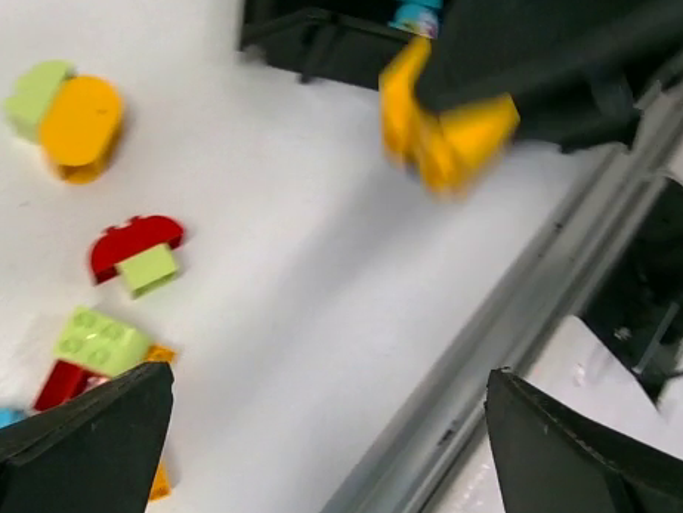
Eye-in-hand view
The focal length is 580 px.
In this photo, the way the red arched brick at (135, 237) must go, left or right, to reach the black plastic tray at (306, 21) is right.
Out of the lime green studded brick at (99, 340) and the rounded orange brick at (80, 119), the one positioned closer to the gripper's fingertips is the lime green studded brick.
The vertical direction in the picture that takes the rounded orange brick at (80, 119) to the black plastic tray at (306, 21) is up.
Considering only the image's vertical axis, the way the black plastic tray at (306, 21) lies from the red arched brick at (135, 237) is up.
